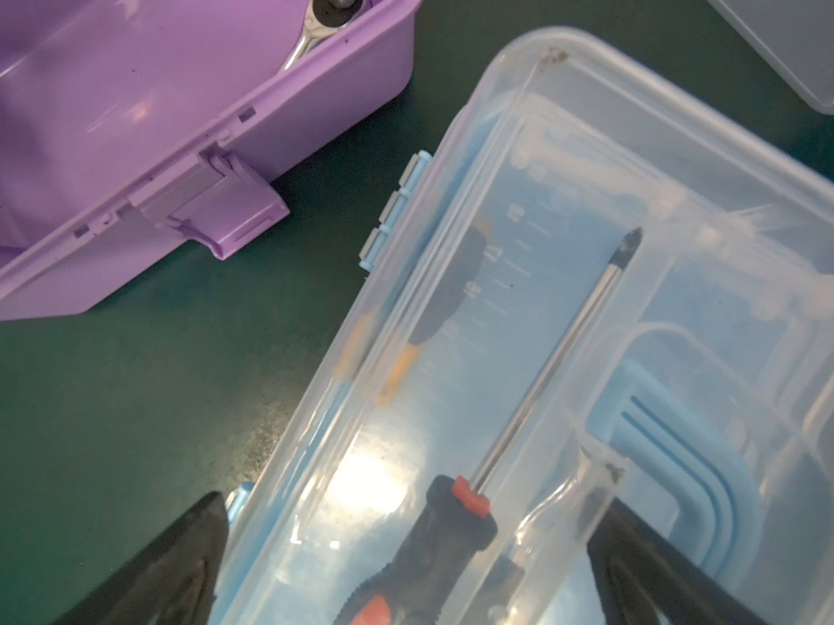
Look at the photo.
Question: I'm teleoperating. How do I nudge the gripper in its own frame to get to the purple toolbox located at (92, 131)?
Answer: left by 19.1 centimetres, then up by 8.4 centimetres, then forward by 18.3 centimetres

